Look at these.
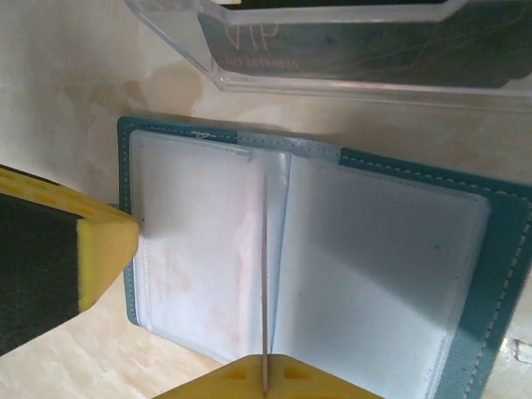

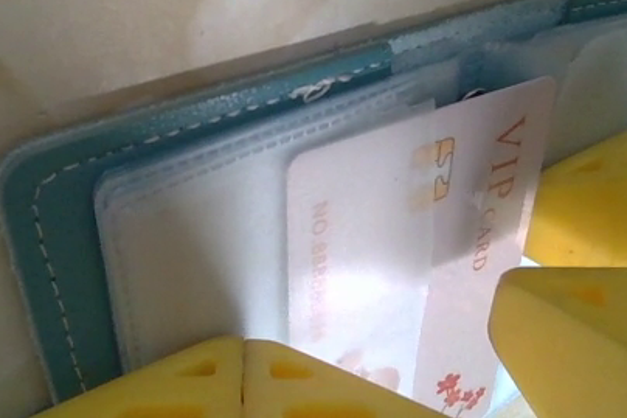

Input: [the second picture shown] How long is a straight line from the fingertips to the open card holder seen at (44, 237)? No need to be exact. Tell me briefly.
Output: Around 4 centimeters to the open card holder seen at (44, 237).
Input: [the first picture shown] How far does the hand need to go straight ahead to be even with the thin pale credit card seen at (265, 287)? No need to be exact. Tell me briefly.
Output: Estimated 5 centimeters.
